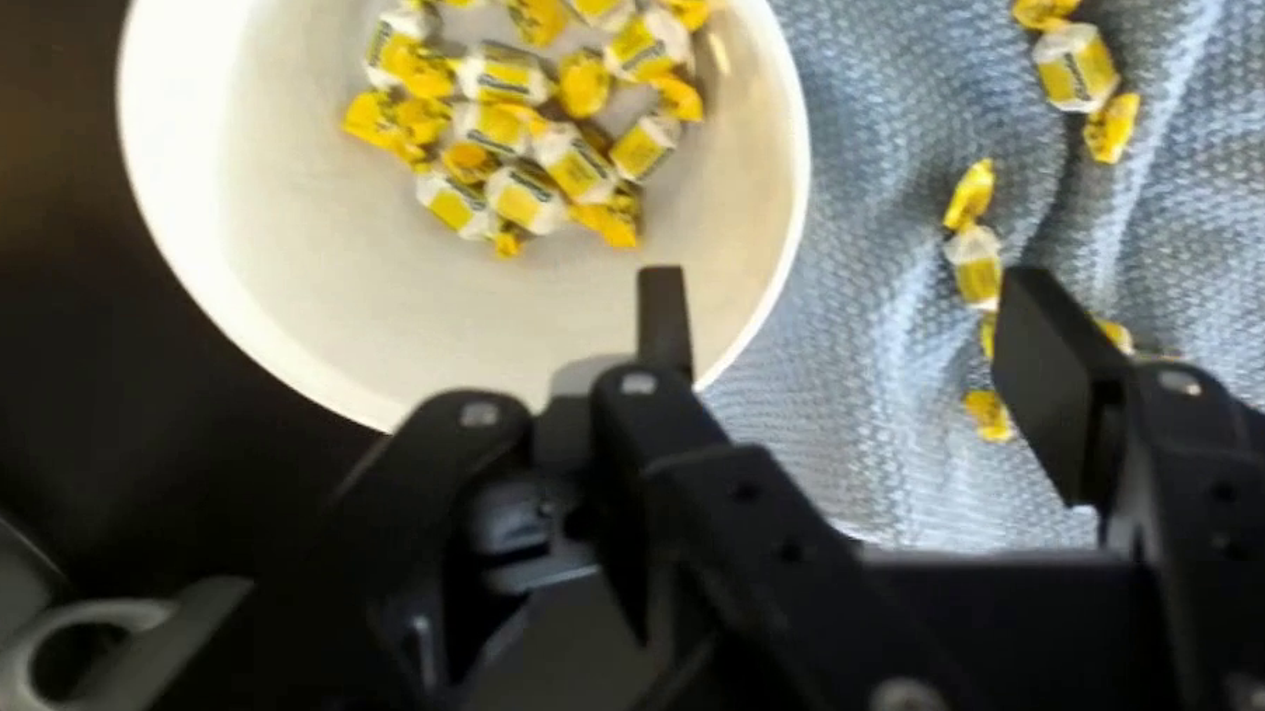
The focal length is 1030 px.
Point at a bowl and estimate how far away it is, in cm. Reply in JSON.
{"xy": [373, 307], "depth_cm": 28.8}
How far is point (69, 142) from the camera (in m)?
0.338
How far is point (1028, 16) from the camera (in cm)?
26.7
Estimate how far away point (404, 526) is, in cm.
9.8
